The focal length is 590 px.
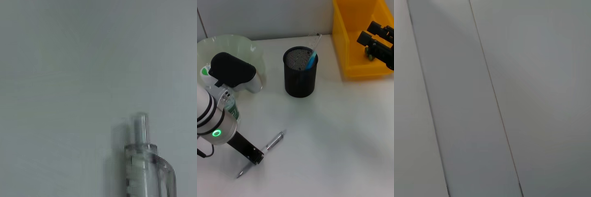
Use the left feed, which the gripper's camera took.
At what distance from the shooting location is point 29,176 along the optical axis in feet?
0.65

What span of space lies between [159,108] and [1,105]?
58 millimetres

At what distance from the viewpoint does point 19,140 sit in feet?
0.65

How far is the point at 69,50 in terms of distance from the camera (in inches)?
8.43

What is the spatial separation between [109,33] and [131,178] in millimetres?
54

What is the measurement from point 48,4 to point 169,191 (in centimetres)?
7.9

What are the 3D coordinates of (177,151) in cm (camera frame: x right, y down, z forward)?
(2.8, 1.9, 21.7)

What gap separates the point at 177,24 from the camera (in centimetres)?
23.1

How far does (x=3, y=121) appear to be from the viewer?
7.84 inches

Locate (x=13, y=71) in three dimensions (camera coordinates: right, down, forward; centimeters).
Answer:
(-3.0, -1.0, 20.5)

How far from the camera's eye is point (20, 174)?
0.643 ft

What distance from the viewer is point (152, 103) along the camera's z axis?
0.719 ft

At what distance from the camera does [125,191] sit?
207 millimetres

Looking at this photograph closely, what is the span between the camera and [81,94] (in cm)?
21.1

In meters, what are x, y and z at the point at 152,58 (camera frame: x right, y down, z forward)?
(0.020, -0.015, 0.224)
